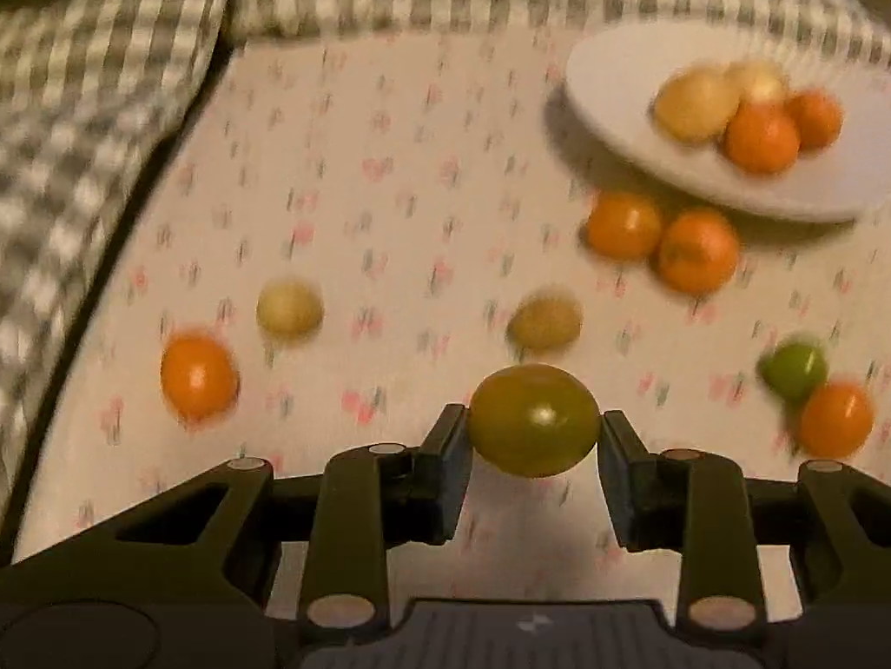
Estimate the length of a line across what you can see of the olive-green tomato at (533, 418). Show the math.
Actual size: about 2.7 cm
Endpoints: (526, 478), (541, 364)
Size in pixels = sqrt((541 - 526)^2 + (478 - 364)^2) = 115 px
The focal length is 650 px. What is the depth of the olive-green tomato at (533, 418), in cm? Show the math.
Distance from the camera = focal length * actual size / size in pixels = 650 * 2.7 / 115 = 15.3 cm
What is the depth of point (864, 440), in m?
0.230
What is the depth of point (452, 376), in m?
0.256
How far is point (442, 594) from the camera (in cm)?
19.3
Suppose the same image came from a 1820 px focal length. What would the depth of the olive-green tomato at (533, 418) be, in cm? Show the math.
Distance from the camera = focal length * actual size / size in pixels = 1820 * 2.7 / 115 = 42.7 cm
